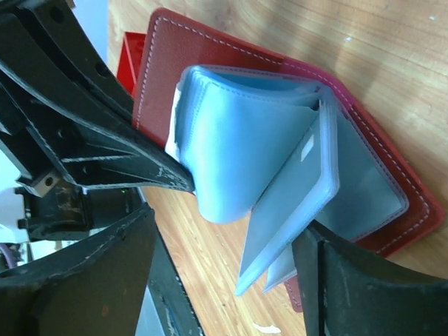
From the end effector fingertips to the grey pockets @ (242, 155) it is 0.030 metres.
